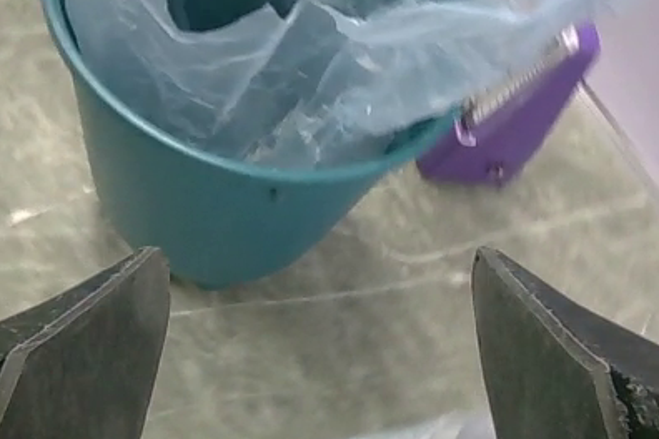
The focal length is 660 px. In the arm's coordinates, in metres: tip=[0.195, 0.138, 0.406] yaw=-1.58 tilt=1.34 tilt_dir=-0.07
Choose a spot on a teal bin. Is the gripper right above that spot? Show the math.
Teal bin: at (232, 221)
Where the gripper would land: (195, 432)
Offset right in the picture ≈ -0.003 m
Offset up in the picture ≈ 0.093 m
Picture right, in the arm's axes = (cos(yaw), sin(yaw)) = (cos(-1.58), sin(-1.58)) = (-0.009, -1.000)
Picture up, in the arm's axes = (-sin(yaw), cos(yaw)) = (1.000, -0.009)
Move = offset right · picture right + offset up · picture up = -0.003 · (-0.009, -1.000) + 0.093 · (1.000, -0.009) = (0.093, 0.002) m
New position = tip + move = (0.195, 0.138) + (0.093, 0.002) = (0.288, 0.140) m
Length of the move = √(0.093² + 0.002²) = 0.093 m
Lined up (within 0.02 m)? 0.093 ≥ 0.02, so no
